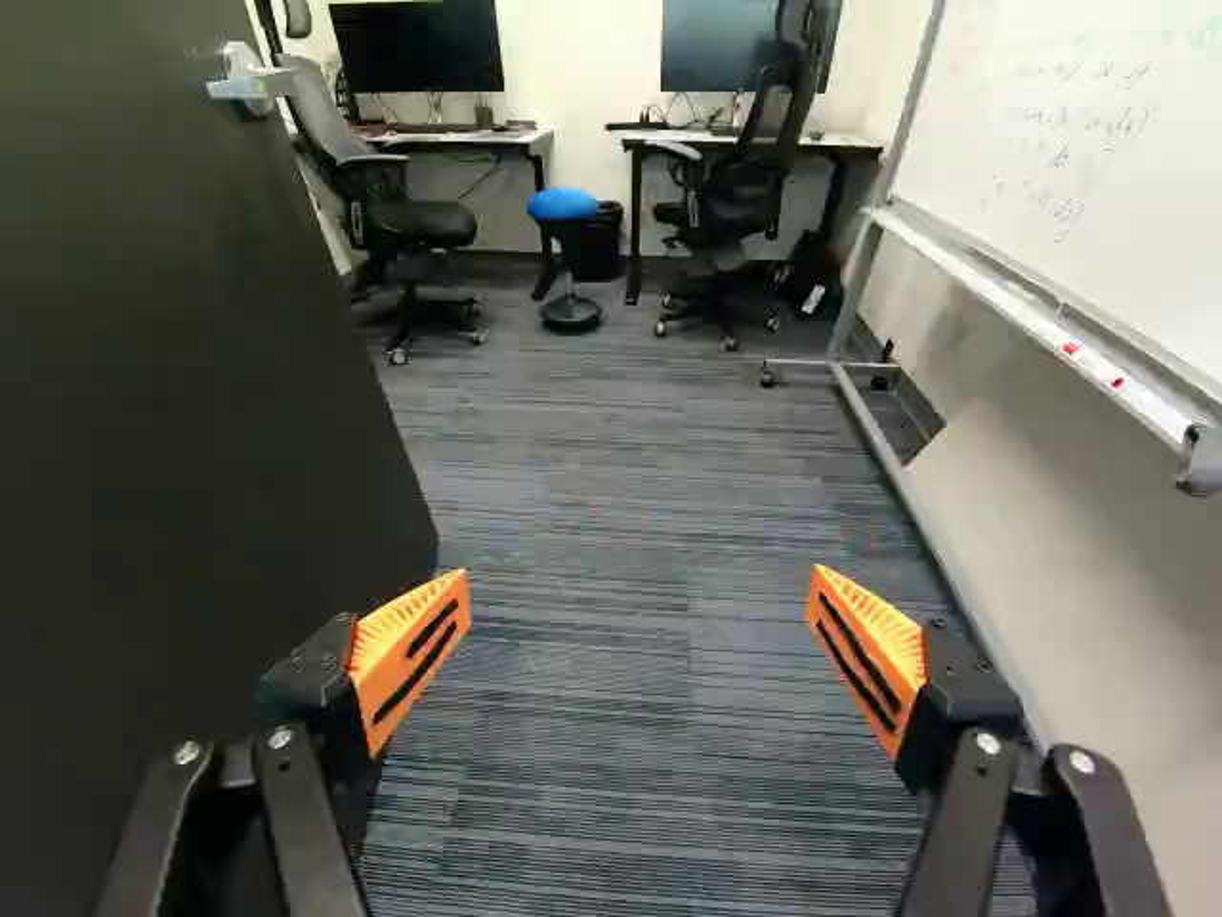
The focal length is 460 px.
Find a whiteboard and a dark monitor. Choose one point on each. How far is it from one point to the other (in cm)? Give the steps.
Whiteboard: at (1066, 134), depth ≈ 81.6 cm
Dark monitor: at (422, 46), depth ≈ 221.9 cm
Gap across the image ≈ 235.4 cm
Depth gap = 221.9 − 81.6 = 140.3 cm
Distance = √(gap across the image² + depth gap²) = √(235.4² + 140.3²) = 274.0 cm
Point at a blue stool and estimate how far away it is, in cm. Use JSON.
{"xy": [562, 211], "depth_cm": 196.2}
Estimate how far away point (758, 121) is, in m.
1.71
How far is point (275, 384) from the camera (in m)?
0.60
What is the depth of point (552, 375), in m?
2.02
